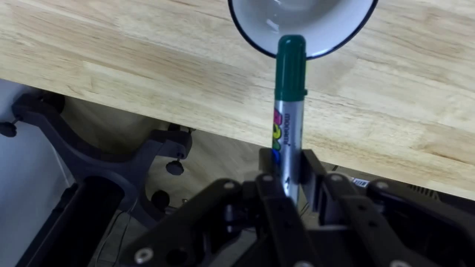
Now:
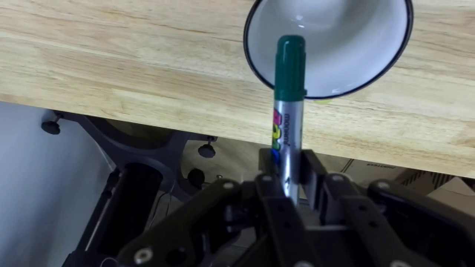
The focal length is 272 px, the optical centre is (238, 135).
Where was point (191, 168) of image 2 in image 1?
[156, 189]
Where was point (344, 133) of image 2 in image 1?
[315, 130]
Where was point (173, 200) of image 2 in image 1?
[132, 224]
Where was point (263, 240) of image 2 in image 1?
on the gripper
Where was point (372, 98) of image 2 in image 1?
[342, 93]
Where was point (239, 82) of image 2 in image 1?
[217, 64]
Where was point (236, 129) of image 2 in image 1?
[209, 119]
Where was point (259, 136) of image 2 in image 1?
[231, 129]
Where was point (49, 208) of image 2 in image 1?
out of view
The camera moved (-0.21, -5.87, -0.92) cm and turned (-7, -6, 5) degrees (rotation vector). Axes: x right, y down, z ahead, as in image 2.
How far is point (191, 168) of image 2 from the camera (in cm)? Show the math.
In image 1: (156, 189)
Lens distortion: small
With the camera's turn undone = (156, 189) rotated by (7, 6, -5) degrees = (191, 160)
Disparity in y = 160 − 168 = -8 px, too small to triangulate
Depth by eye ≈ 193.8 cm
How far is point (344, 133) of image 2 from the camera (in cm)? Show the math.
In image 1: (315, 130)
Lens distortion: small
With the camera's turn undone = (315, 130) rotated by (7, 6, -5) degrees = (346, 87)
Disparity in y = 87 − 133 = -46 px
Pixels from centre = 87 − 135 = -48 px
Depth = (focal length × move down − pixels from centre × move ahead) / disparity = (272 × (-5.87) − (-48) × (-0.92)) / (-46) = (-1596.64 − 44.16) / (-46) = -1640.8 / (-46) = 35.7 cm
